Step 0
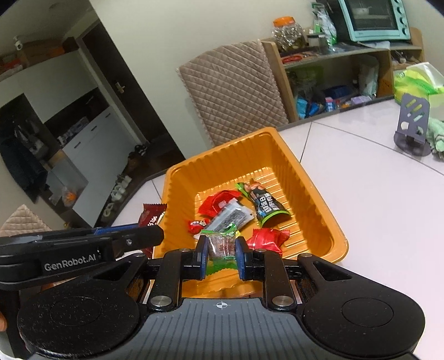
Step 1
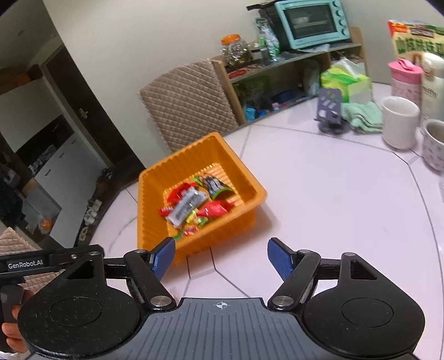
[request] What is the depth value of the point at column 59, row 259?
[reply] 0.138 meters
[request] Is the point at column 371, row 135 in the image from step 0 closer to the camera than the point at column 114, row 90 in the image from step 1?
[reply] Yes
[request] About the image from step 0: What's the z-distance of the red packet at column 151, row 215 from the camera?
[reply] 0.195 meters
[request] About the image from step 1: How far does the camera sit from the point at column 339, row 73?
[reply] 0.434 meters
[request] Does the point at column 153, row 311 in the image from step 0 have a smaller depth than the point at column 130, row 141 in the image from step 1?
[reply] Yes
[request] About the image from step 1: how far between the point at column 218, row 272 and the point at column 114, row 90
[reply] 1.320 meters
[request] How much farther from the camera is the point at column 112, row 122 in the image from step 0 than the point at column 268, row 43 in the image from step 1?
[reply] 1.547 meters
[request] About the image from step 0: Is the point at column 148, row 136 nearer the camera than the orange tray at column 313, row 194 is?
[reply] No
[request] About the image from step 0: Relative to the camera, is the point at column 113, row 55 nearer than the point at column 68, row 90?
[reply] No
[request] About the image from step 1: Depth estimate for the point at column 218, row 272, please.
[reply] 0.300 meters
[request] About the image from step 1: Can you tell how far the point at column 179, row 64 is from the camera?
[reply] 1.099 meters
